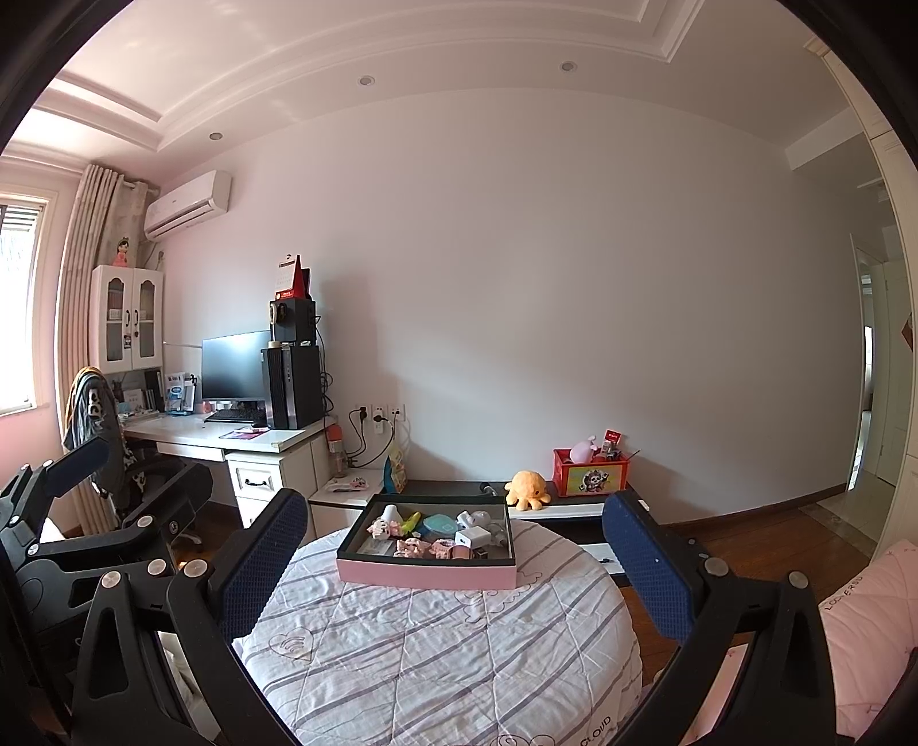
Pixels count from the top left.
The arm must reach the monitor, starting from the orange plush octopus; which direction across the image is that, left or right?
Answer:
Left.
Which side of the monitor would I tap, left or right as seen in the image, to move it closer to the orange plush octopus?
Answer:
Left.
